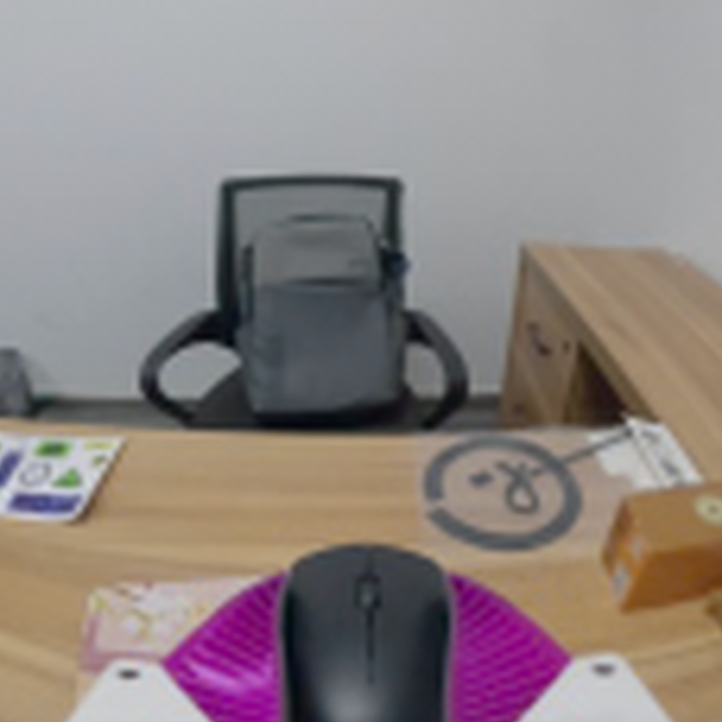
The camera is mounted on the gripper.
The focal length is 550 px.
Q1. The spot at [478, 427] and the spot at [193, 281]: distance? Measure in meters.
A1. Somewhere around 1.044 meters.

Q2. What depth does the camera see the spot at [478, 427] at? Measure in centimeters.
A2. About 181.3 centimeters.

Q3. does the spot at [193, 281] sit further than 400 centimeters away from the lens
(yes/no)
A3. no

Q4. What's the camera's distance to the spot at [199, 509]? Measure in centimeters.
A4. About 50.0 centimeters from the camera.

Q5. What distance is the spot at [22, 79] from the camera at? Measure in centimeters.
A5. Approximately 134.2 centimeters.

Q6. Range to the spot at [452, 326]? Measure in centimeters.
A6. The camera is 178.5 centimeters from the spot at [452, 326].

